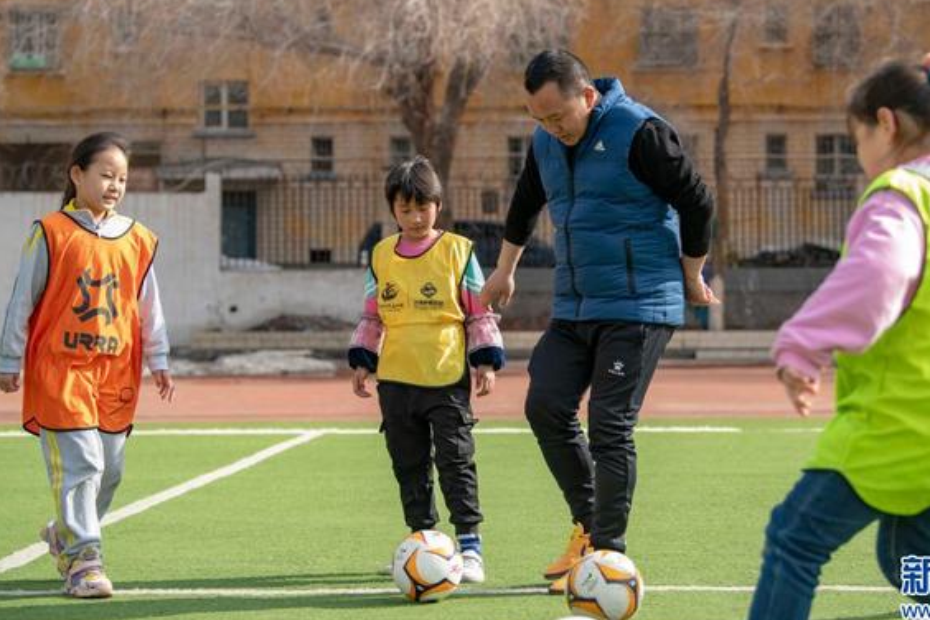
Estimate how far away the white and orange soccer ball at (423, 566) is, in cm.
657.8
